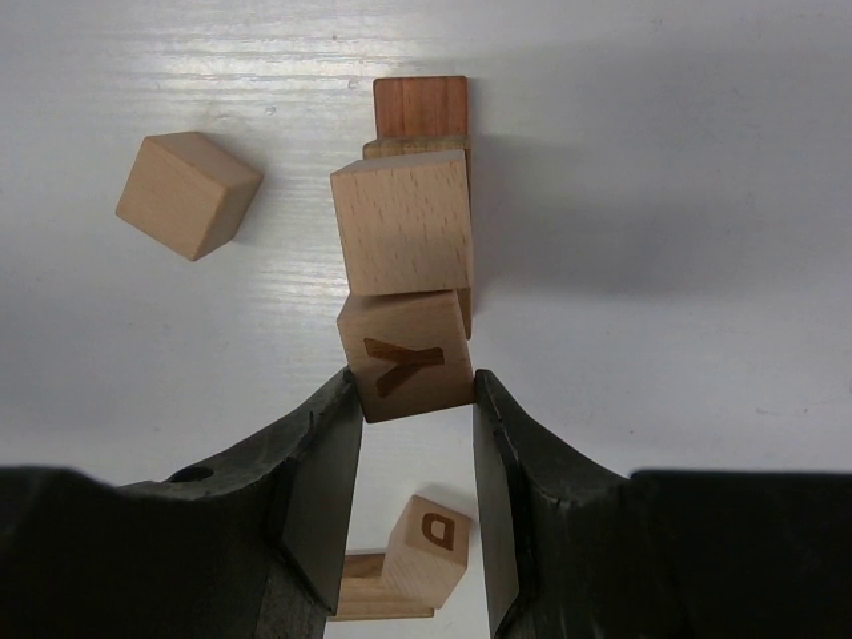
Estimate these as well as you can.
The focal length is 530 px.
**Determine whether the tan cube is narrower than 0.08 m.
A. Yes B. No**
A

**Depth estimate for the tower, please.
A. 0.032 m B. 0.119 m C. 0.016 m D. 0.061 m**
B

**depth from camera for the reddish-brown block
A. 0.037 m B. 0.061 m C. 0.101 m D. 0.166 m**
D

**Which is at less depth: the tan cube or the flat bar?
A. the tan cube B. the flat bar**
A

